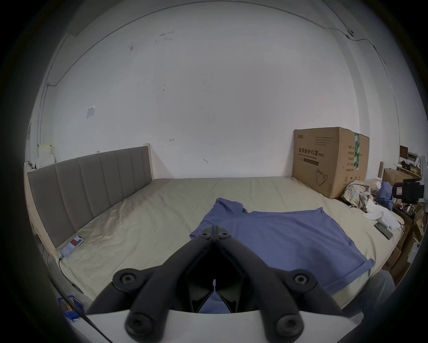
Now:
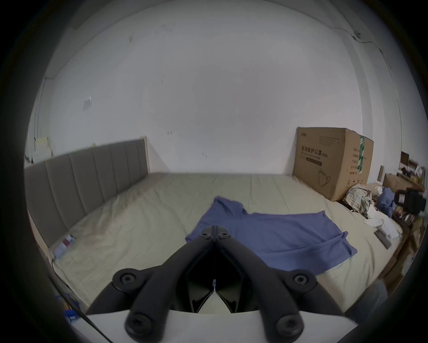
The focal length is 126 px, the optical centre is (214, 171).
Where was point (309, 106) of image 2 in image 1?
[304, 109]
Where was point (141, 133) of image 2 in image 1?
[144, 141]
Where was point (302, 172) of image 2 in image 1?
[300, 172]
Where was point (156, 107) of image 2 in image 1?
[158, 115]
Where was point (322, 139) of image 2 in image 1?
[317, 139]
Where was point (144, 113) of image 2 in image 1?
[147, 121]
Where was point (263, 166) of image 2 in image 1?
[262, 169]
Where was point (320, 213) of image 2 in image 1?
[318, 210]
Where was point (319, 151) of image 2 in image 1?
[315, 151]
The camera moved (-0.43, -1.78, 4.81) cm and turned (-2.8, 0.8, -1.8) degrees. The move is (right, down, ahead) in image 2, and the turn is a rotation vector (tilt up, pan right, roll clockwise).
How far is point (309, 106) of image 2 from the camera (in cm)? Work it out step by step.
Match in image 1: (304, 109)
Lens distortion: too large to triangulate
Depth ≈ 95.0 cm
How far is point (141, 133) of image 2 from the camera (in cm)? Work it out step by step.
Match in image 1: (144, 141)
Lens distortion: too large to triangulate
Depth ≈ 112.6 cm
